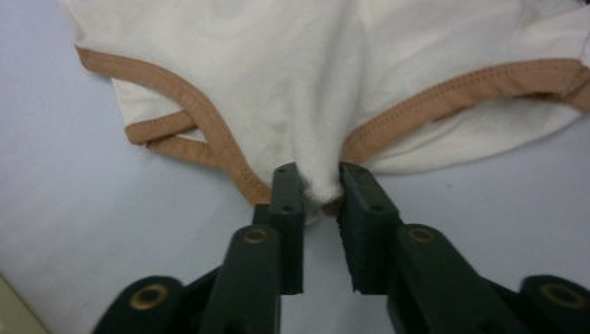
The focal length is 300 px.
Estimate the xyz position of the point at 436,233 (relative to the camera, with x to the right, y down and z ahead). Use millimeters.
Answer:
(33, 16, 71)

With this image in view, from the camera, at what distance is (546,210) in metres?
0.117

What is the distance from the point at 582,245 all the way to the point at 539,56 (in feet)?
0.240

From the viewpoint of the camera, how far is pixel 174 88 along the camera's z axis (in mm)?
148

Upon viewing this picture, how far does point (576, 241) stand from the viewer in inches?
4.44

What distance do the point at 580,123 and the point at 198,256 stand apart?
170 millimetres

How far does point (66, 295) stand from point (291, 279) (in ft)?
0.411

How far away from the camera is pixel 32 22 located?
0.619ft

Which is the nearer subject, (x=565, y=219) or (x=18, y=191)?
(x=565, y=219)

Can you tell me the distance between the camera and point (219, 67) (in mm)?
154

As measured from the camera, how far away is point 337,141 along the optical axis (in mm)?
115

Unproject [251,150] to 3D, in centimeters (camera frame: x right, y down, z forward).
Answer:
(-1.8, -0.7, 12.9)

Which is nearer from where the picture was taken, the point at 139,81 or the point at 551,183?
the point at 551,183

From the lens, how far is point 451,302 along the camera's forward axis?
0.051m

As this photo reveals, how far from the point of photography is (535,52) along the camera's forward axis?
4.62 inches

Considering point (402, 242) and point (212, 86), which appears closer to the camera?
point (402, 242)

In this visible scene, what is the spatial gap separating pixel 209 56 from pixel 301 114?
7.3cm

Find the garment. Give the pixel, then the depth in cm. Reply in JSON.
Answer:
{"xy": [292, 77], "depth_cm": 13.2}
